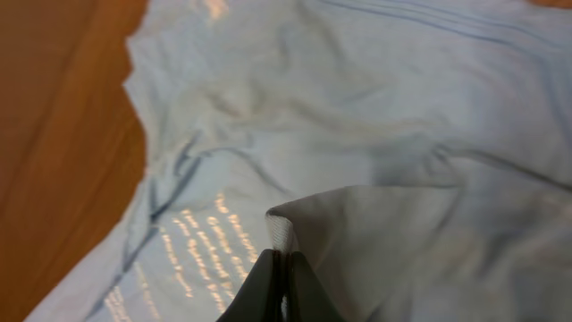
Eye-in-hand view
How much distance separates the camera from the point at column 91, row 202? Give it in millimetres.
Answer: I'd estimate 356 mm.
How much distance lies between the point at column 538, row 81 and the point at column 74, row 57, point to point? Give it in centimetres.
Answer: Roughly 45.9 cm in a straight line.
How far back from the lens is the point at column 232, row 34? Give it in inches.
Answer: About 9.1 in.
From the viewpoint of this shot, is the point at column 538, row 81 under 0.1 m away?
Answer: No
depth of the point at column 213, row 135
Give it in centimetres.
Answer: I'd say 24.9 cm.
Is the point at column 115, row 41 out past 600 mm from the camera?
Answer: No
